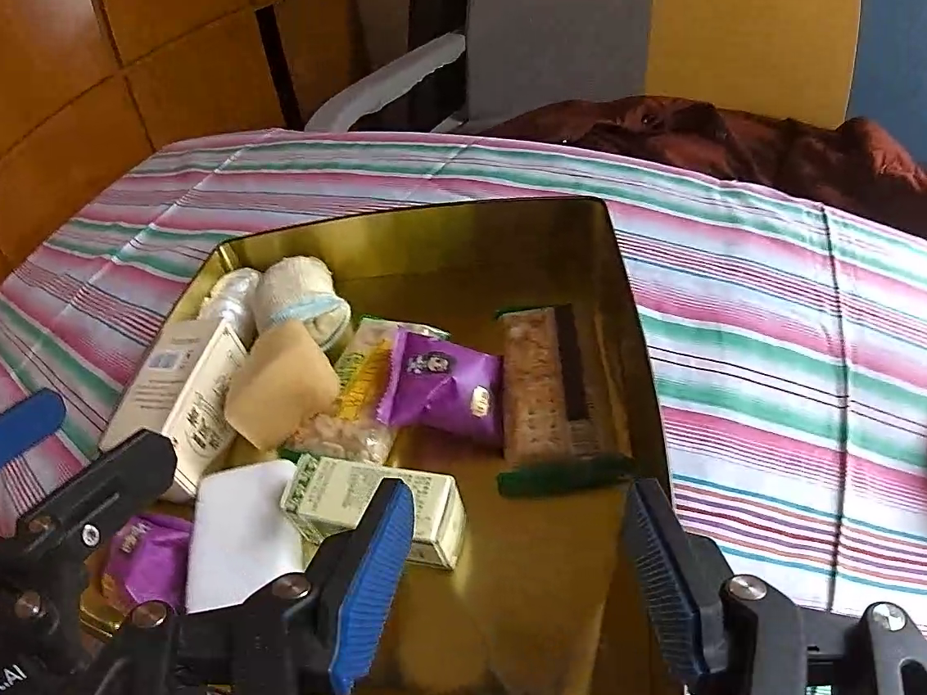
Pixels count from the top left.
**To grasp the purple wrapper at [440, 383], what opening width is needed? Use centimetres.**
5.5 cm

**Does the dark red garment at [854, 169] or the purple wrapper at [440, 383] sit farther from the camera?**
the dark red garment

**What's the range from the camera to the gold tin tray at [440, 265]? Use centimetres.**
33.8 cm

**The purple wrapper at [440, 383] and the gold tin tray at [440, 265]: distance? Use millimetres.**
127 mm

